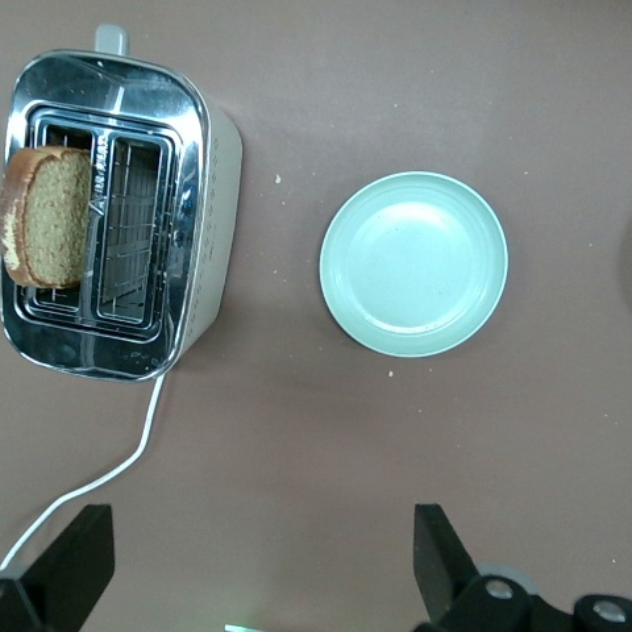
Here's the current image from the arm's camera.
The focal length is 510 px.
Operator: Which vertical rule-of-thirds line is the plate seen at 415,246 farther from: left or right?
Robot: Left
Operator: In an unaltered print of this photo, which half, right or left, should you tell a friend to check for the plate seen at 415,246?
Robot: Right
